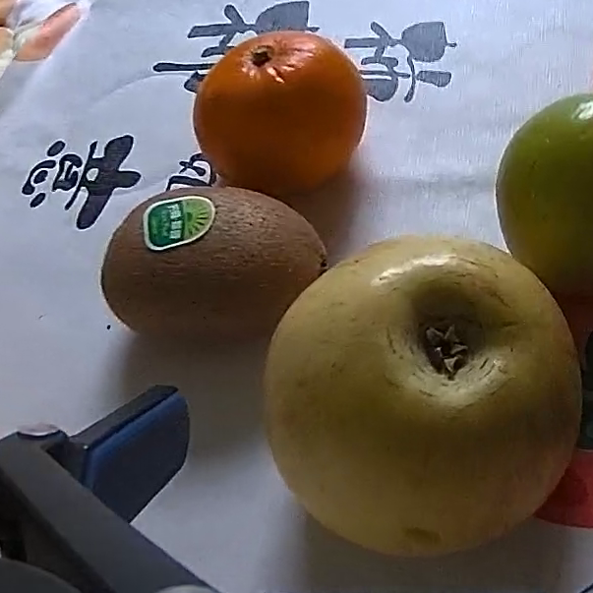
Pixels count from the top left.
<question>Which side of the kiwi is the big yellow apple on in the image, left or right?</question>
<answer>Right.</answer>
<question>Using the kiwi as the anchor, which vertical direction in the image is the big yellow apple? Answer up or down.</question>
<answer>Down.</answer>
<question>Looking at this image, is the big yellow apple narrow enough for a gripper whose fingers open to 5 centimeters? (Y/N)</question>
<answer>N.</answer>
